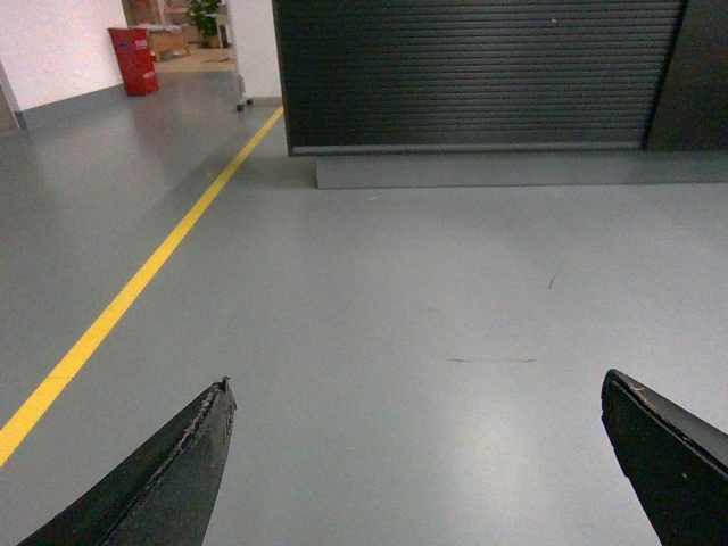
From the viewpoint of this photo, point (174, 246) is 1.4 m away.
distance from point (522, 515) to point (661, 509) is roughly 0.7 m
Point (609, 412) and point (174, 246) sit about 1.5 m from each other.
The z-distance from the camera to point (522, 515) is 0.7 m.
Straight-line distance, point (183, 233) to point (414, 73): 0.9 m.
